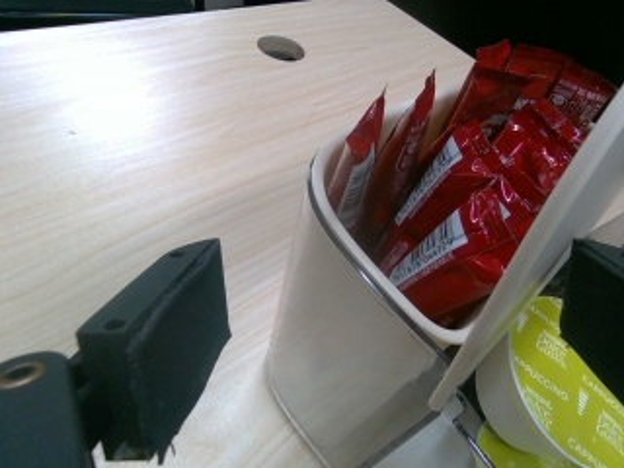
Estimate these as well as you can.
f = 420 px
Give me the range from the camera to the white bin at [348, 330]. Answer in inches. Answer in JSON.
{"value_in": 5.1}
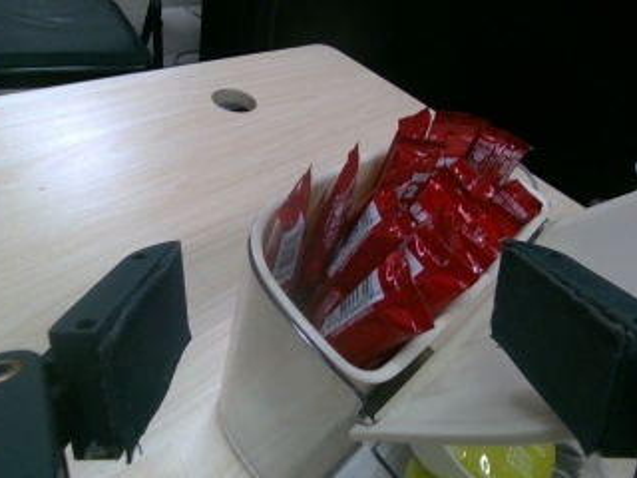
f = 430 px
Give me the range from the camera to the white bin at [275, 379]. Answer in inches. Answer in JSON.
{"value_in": 6.3}
